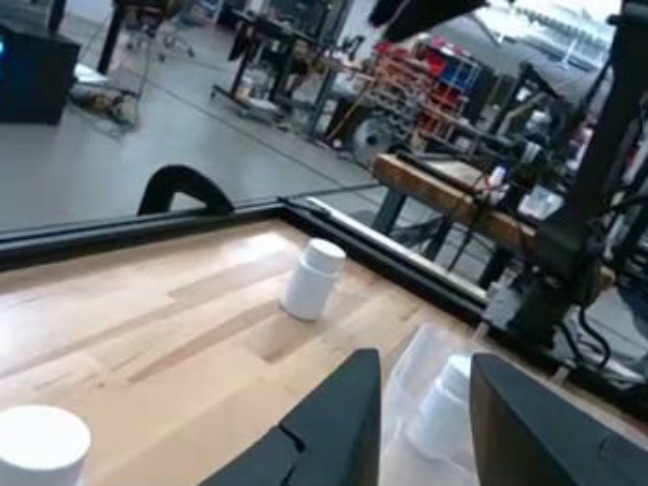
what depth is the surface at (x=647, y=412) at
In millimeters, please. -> Approximately 708 mm.
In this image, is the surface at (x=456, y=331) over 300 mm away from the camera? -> Yep.
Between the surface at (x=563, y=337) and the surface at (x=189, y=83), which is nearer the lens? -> The surface at (x=563, y=337).
